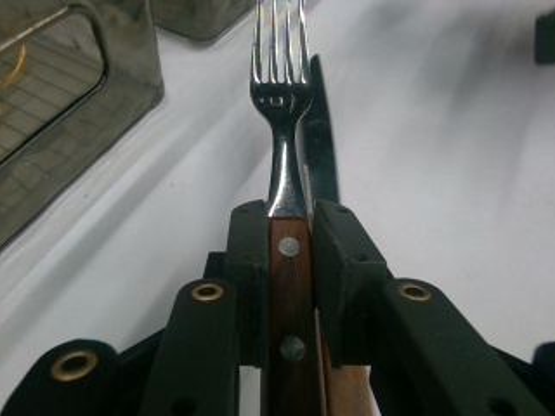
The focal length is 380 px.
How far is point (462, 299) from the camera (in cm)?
13.7
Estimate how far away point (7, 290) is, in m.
0.129
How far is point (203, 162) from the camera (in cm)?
16.5
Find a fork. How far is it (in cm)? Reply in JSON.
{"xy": [281, 94], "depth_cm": 13.4}
